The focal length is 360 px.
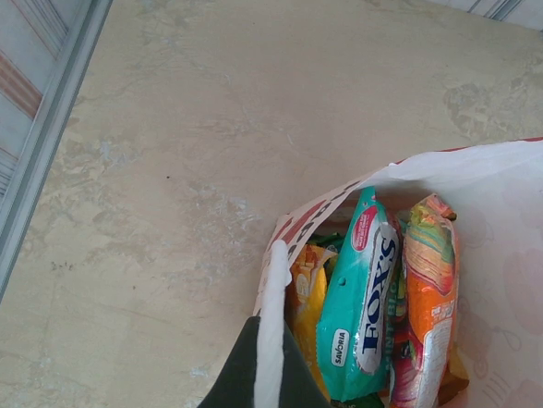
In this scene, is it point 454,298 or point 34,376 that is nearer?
point 454,298

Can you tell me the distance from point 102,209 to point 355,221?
284 mm

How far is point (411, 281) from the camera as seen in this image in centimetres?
21.0

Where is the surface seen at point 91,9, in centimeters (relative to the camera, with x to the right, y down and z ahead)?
(-24.2, -26.2, 47.7)

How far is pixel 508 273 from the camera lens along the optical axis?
0.26m

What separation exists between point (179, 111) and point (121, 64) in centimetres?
9.4

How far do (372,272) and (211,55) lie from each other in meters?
0.35

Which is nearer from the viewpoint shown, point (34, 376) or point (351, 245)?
point (351, 245)

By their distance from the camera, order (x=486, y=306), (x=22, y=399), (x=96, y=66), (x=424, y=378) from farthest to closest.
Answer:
(x=96, y=66) > (x=22, y=399) > (x=486, y=306) > (x=424, y=378)

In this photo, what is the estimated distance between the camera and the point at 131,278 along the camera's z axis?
0.38m

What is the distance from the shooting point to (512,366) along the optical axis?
0.24 meters

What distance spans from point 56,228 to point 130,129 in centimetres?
13.6

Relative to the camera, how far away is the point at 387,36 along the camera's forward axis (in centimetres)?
49.2

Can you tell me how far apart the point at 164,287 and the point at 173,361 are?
76 millimetres

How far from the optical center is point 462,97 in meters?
0.48

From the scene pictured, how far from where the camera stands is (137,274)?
37.9cm

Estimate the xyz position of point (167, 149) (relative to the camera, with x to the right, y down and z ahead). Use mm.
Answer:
(-121, -63, 415)

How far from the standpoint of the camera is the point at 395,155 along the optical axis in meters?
0.45

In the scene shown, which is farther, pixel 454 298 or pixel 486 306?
pixel 486 306

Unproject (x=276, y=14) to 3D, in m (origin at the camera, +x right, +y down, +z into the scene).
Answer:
(0.007, -0.251, 0.478)

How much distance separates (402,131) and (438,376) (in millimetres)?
325

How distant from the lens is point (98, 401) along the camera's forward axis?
0.35 meters

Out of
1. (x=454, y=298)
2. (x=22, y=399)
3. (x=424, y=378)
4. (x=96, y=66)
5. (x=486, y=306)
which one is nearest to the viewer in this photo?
(x=424, y=378)
